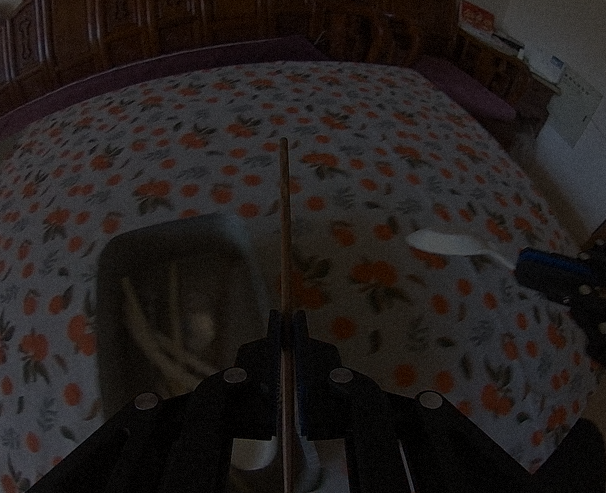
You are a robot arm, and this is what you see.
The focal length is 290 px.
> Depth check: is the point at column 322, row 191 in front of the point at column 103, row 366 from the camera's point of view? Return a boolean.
false
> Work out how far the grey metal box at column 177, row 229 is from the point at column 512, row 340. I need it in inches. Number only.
13.6
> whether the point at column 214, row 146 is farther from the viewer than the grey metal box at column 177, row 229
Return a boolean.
true
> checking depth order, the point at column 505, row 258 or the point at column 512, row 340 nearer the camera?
point at column 505, row 258
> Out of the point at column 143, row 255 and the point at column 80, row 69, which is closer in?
point at column 143, row 255
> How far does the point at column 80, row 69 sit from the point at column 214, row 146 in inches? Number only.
43.0
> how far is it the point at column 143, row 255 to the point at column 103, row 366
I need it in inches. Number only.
4.2
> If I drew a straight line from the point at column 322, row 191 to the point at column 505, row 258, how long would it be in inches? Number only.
8.3
